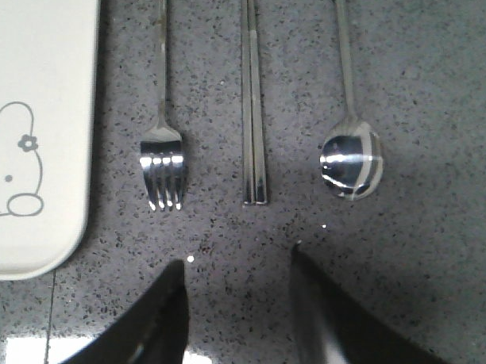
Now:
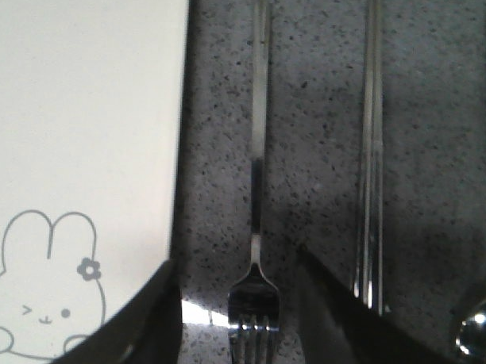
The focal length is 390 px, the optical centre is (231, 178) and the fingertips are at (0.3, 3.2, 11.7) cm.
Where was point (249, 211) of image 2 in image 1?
[159, 92]
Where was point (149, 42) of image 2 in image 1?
out of view
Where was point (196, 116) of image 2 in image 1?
[113, 26]
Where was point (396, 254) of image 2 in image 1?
[274, 111]
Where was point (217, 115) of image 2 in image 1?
[130, 25]
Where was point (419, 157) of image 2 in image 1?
[286, 42]
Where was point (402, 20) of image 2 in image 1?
out of view
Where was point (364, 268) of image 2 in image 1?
[249, 120]
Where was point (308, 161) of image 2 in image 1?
[203, 52]
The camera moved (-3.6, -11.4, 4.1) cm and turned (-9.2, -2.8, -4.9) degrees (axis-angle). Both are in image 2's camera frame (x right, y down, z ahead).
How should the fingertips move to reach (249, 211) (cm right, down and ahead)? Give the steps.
Same point in image 1: (159, 92)
Lens distortion: small
Corrected for the turn = (159, 92) rotated by (9.2, 2.8, 4.9) degrees = (186, 19)
Disparity in y = 19 − 211 = -192 px
Pixels from centre = 19 − 178 = -159 px
Depth = (focal length × move down − pixels from centre × move ahead) ÷ disparity = (390 × (-11.4) − (-159) × 4.1) ÷ (-192) = (-4446 − (-651.9)) ÷ (-192) = -3794.1 ÷ (-192) = 19.8 cm
Right of the camera = (x − centre x) × depth ÷ focal length = (249 − 231) × 19.8 ÷ 390 = 0.9 cm
Down from the camera = (y − centre y) × depth ÷ focal length = (211 − 178) × 19.8 ÷ 390 = 1.7 cm
Offset = (right, down, depth) − fingertips = (0.9, 1.7, 19.8) − (0.3, 3.2, 11.7) = (0.6, -1.5, 8.1) cm
Between the fingers? no
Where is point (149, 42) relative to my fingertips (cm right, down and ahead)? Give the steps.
Same point in image 1: out of view, so can't triangulate
Depth ≈ 20.4 cm
Right of the camera = (x − centre x) × depth ÷ focal length = (149 − 231) × 20.4 ÷ 390 = -4.3 cm
Down from the camera = (y − centre y) × depth ÷ focal length = (42 − 178) × 20.4 ÷ 390 = -7.1 cm
Offset = (right, down, depth) − fingertips = (-4.3, -7.1, 20.4) − (0.3, 3.2, 11.7) = (-4.6, -10.3, 8.7) cm
Between the fingers? no
